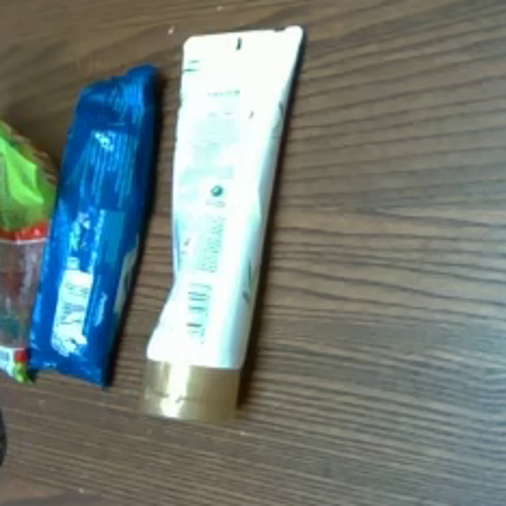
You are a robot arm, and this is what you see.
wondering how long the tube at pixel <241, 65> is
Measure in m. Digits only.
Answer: 0.212
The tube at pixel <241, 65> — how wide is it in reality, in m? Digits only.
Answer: 0.048
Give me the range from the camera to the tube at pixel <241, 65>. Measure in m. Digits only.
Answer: 0.401
